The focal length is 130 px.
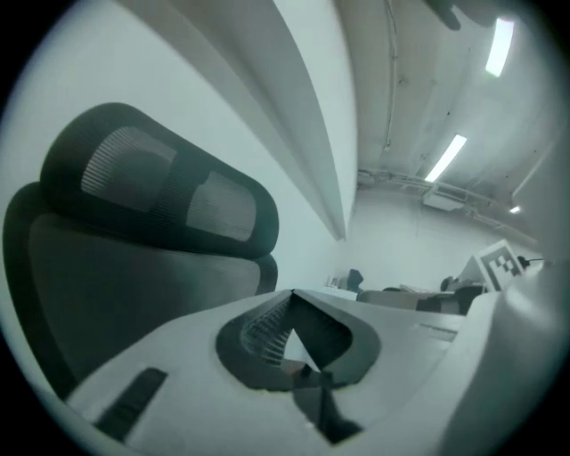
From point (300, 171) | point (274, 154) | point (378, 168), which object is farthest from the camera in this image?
point (378, 168)

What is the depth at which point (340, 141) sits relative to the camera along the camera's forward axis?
2.305ft

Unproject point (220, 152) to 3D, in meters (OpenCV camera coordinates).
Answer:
(-0.160, -0.180, 0.281)

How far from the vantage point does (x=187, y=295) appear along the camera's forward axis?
20.2 cm

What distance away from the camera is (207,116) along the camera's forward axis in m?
0.221

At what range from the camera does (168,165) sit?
15.4 cm

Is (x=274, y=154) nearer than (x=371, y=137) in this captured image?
Yes

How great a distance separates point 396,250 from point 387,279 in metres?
0.746

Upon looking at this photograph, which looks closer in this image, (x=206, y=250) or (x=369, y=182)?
(x=206, y=250)

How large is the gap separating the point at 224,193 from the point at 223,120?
0.659ft

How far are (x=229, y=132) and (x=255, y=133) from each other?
10.4 centimetres

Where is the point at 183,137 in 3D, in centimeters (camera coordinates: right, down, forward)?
(-20.1, -17.5, 19.5)

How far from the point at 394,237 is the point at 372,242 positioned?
606 millimetres

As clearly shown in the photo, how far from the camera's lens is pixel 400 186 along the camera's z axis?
2.965 metres

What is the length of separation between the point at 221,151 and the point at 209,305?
350 mm

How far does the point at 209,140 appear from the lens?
247 mm

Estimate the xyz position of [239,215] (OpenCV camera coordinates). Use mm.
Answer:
(-92, -21, 250)

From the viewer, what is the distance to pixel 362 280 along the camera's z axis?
2876 millimetres

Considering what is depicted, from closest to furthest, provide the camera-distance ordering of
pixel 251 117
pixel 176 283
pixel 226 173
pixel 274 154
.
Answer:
pixel 176 283 → pixel 226 173 → pixel 251 117 → pixel 274 154

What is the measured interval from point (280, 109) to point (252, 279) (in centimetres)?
57.2

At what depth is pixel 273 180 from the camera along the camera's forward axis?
0.506 metres

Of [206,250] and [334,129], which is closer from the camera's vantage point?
[206,250]

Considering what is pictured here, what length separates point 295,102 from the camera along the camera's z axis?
0.358 metres
